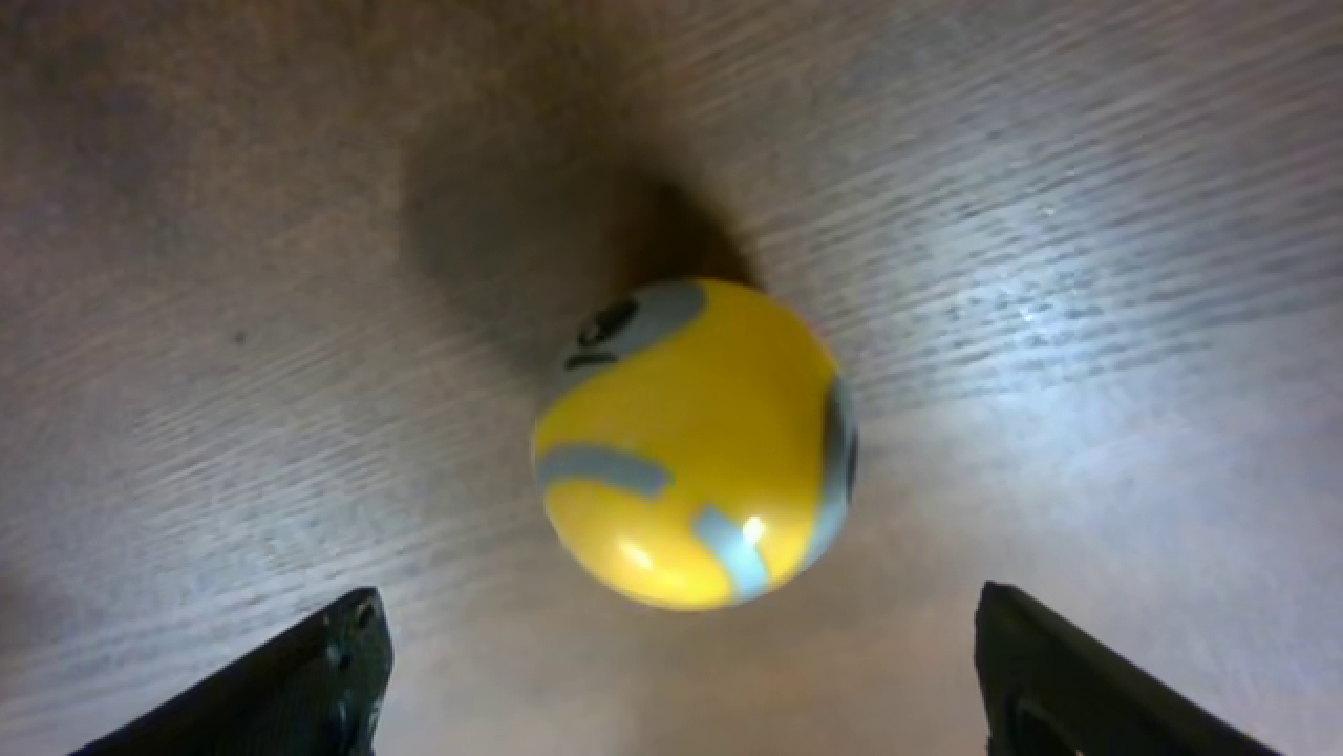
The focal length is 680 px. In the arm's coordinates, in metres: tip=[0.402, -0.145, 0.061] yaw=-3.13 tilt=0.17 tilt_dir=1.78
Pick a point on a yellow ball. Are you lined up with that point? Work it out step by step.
Yellow ball: at (689, 439)
Where the gripper would land: (662, 568)
Gap right in the image ~ 0.004 m
Gap up in the image ~ 0.019 m
Image right, in the arm's axes = (cos(yaw), sin(yaw)) = (cos(-3.13), sin(-3.13)) = (-1.000, -0.012)
Image up, in the arm's axes = (-sin(yaw), cos(yaw)) = (0.012, -1.000)
Move = gap right * image right + gap up * image up = 0.004 * (-1.000, -0.012) + 0.019 * (0.012, -1.000) = (-0.004, -0.019) m
Goal = tip + move = (0.402, -0.145) + (-0.004, -0.019) = (0.398, -0.164) m
Length of the move = sqrt((-0.004)**2 + (-0.019)**2) = 0.019 m
Lined up (within 0.02 m)? 0.019 < 0.02, so yes
